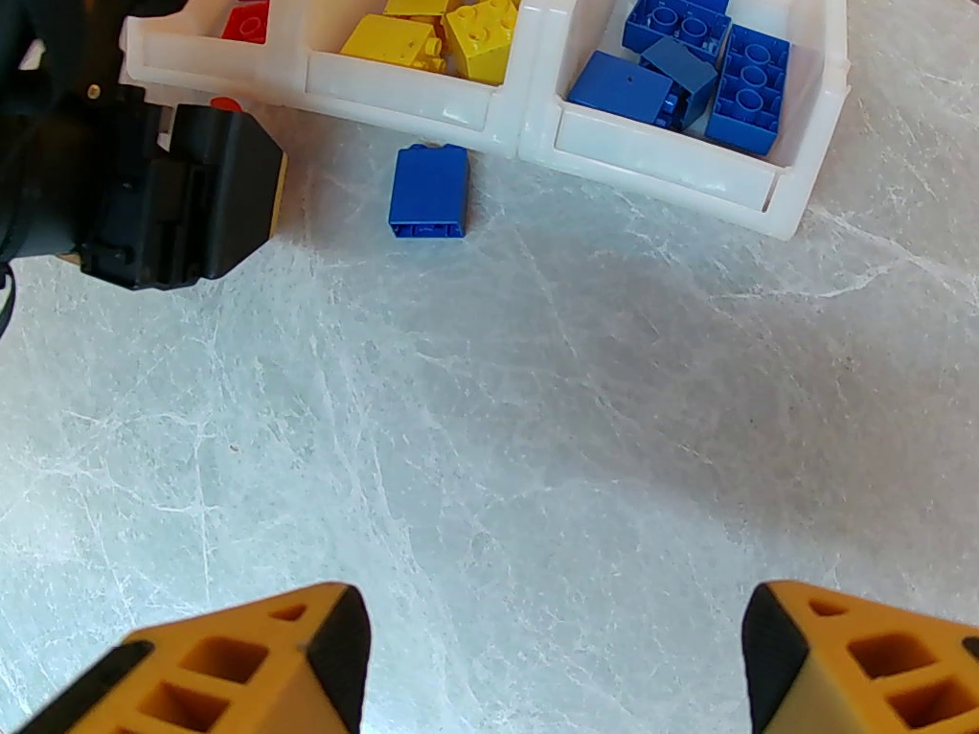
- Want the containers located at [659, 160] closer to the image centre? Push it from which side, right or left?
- Right.
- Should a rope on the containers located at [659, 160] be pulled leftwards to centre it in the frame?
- Yes.
